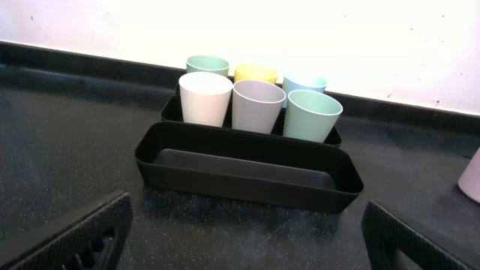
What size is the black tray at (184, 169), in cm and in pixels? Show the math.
Actual size ≈ 27.0 cm
Edge pixels: (136, 150), (362, 183)
Size in pixels = sqrt((362 - 136)^2 + (183 - 150)^2) = 228 px
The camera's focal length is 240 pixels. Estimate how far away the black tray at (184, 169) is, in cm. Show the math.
Depth = focal length * actual size / size in pixels = 240 * 27.0 / 228 = 28.4 cm
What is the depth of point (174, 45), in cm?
49.6
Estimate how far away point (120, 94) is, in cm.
48.0
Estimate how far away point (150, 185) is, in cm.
28.8
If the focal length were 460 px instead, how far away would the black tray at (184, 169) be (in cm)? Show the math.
Depth = focal length * actual size / size in pixels = 460 * 27.0 / 228 = 54.5 cm
